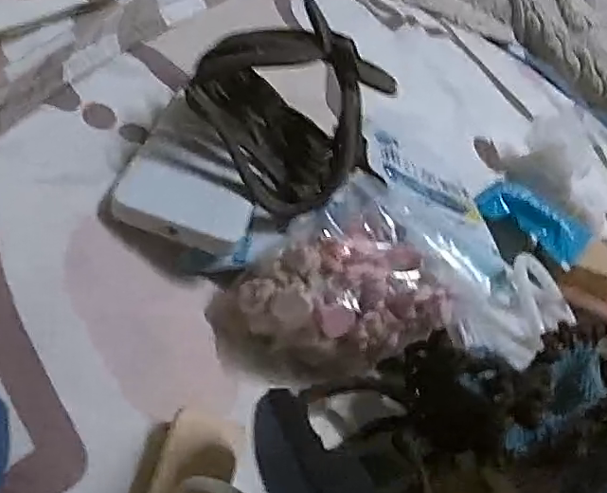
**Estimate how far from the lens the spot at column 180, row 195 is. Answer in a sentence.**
In this image, the depth of the spot at column 180, row 195 is roughly 163 mm.

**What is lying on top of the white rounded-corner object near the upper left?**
A dark, strappy item with a loop is lying partly over it.

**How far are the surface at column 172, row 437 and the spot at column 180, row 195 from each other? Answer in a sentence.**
A string stretched from the surface at column 172, row 437 to the spot at column 180, row 195 would measure 68 mm.

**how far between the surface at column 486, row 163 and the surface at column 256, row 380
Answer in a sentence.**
As the crow flies, the surface at column 486, row 163 to the surface at column 256, row 380 is 225 mm.

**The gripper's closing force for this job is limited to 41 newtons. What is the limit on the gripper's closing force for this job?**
The closing force is limited to 41 newtons.

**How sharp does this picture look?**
Blurry and a bit grainy.

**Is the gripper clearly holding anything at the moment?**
No, nothing can clearly be seen held in the gripper.

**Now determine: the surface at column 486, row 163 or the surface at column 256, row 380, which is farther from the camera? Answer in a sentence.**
Of the surface at column 486, row 163 and the surface at column 256, row 380, the more distant from the viewpoint is the surface at column 486, row 163.

